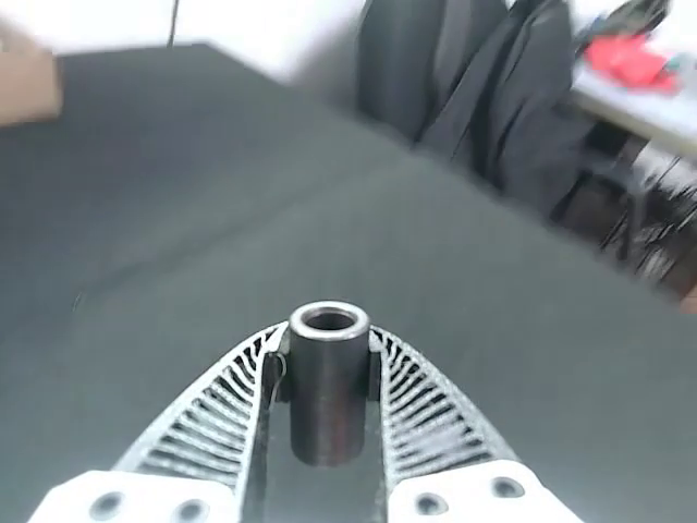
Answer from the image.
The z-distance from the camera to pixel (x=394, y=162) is 45.7 cm.
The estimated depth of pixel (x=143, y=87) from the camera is 46.5 cm.
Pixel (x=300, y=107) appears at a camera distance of 50.8 cm.
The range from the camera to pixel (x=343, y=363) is 11.4 cm.
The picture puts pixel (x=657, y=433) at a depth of 27.9 cm.
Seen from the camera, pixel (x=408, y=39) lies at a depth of 66.8 cm.
